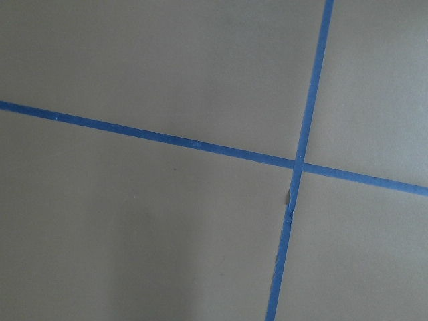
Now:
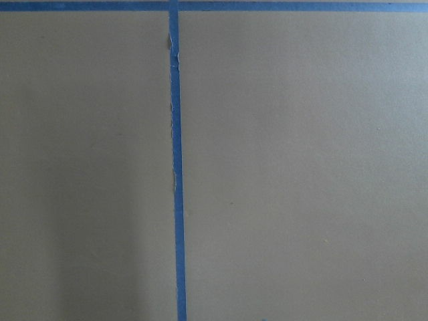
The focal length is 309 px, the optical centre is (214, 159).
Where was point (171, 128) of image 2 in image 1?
[272, 279]
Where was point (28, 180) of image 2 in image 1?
[126, 299]
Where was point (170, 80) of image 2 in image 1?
[280, 233]
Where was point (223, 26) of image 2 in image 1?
[341, 193]
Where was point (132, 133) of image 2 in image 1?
[234, 276]
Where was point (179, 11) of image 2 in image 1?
[303, 172]
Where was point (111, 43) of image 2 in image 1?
[234, 187]
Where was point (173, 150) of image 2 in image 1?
[269, 301]
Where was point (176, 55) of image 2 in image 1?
[292, 211]
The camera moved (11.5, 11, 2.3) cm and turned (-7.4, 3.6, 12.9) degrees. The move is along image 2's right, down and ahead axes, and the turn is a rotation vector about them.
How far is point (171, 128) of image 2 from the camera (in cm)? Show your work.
Same point in image 1: (272, 279)
Lens distortion: small
Without the rotation = (272, 279) rotated by (7.4, -3.6, -12.9) degrees = (270, 221)
Parallax in x = 270 − 171 = 99 px
Pixels from centre = 270 − 214 = 56 px
Depth = (focal length × move right − pixels from centre × move ahead) / parallax = (309 × 11.5 − 56 × 2.3) / 99 = (3553.5 − 128.8) / 99 = 3424.7 / 99 = 34.6 cm
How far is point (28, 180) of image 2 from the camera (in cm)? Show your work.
Same point in image 1: (126, 299)
Lens distortion: small
Without the rotation = (126, 299) rotated by (7.4, -3.6, -12.9) degrees = (138, 273)
Parallax in x = 138 − 28 = 110 px
Pixels from centre = 138 − 214 = -76 px
Depth = (focal length × move right − pixels from centre × move ahead) / parallax = (309 × 11.5 − (-76) × 2.3) / 110 = (3553.5 − (-174.8)) / 110 = 3728.3 / 110 = 33.9 cm
